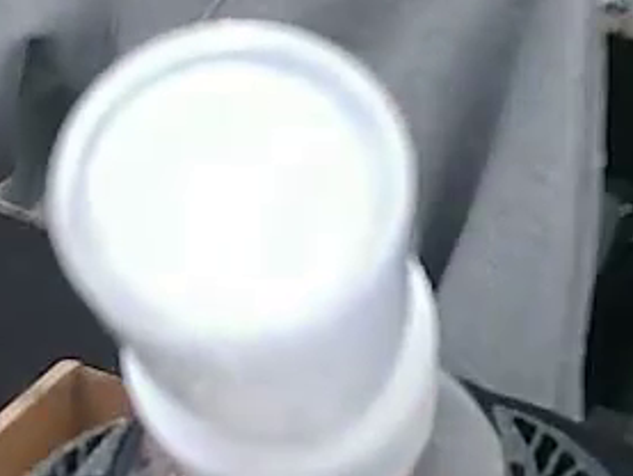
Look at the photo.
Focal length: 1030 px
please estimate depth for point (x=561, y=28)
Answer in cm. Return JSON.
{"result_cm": 70.0}
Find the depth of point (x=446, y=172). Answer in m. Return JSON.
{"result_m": 0.767}
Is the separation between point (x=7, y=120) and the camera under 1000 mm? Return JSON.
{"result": true}
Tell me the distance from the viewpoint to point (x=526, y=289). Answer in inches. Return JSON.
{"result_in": 29.7}
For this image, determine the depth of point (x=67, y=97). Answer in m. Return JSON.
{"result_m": 0.812}
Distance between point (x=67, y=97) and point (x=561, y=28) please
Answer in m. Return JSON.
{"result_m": 0.376}
